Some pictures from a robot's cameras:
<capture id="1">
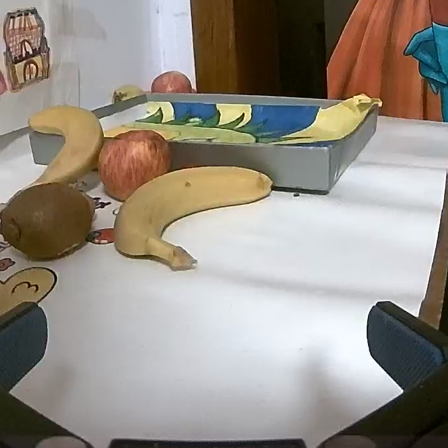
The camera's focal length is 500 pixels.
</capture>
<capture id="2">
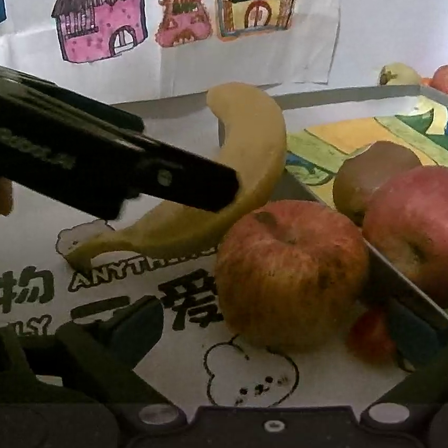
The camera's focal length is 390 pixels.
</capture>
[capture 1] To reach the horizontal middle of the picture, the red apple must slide right.
